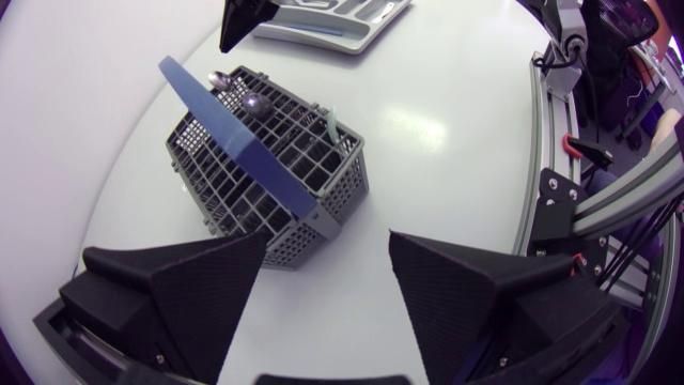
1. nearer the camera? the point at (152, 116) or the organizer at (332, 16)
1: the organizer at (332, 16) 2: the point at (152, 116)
1: the organizer at (332, 16)
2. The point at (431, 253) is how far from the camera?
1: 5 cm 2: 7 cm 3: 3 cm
2: 7 cm
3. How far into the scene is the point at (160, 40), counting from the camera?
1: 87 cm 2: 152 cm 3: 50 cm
3: 50 cm
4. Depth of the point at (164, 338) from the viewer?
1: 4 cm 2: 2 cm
1: 4 cm
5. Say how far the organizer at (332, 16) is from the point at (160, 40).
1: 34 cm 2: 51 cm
2: 51 cm
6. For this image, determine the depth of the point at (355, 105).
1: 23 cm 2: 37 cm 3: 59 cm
2: 37 cm
